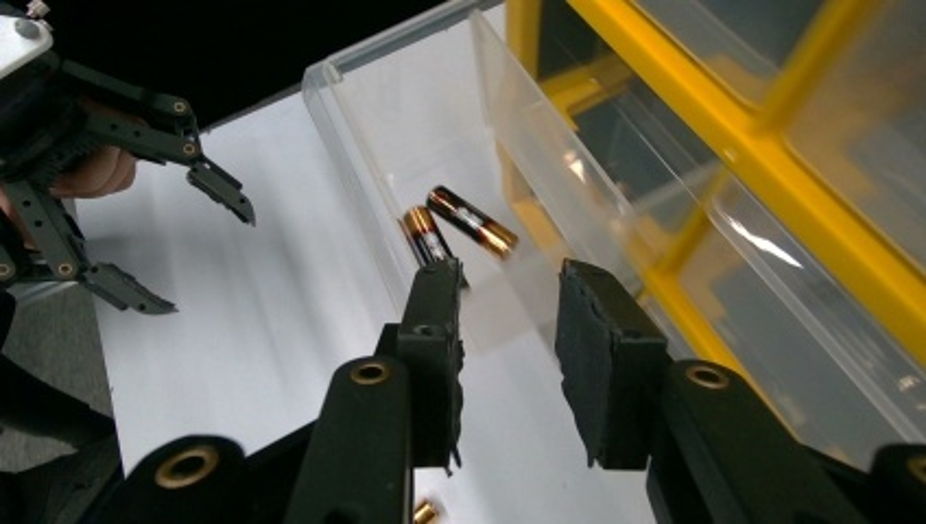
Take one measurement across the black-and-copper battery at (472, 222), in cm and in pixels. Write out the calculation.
True size: about 5.0 cm
Edge pixels: (429, 192), (512, 249)
Apparent size = sqrt((512 - 429)^2 + (249 - 192)^2) = 101 px
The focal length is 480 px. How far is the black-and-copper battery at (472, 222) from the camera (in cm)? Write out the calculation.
Distance = focal length * true size / apparent size = 480 * 5.0 / 101 = 23.8 cm
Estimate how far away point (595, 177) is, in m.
0.165
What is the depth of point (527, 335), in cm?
33.5
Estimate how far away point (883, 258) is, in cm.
11.5
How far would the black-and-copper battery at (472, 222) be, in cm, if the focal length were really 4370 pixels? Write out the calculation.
Distance = focal length * true size / apparent size = 4370 * 5.0 / 101 = 216.3 cm
